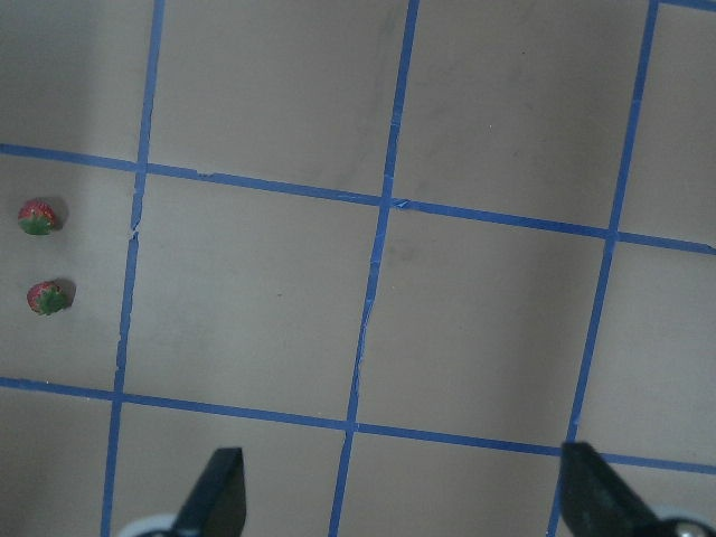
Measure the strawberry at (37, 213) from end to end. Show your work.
True size ≈ 3.5 cm
Opposite edges: (37, 199), (37, 234)
Apparent size = 234 - 199 = 35 px
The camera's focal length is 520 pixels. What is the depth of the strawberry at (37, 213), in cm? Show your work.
Depth = focal length × true size / apparent size = 520 × 3.5 / 35 = 52.0 cm
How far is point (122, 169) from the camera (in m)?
0.51
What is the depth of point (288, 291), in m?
0.53
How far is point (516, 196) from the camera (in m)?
0.53
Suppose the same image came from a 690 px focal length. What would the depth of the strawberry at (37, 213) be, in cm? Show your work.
Depth = focal length × true size / apparent size = 690 × 3.5 / 35 = 69.0 cm
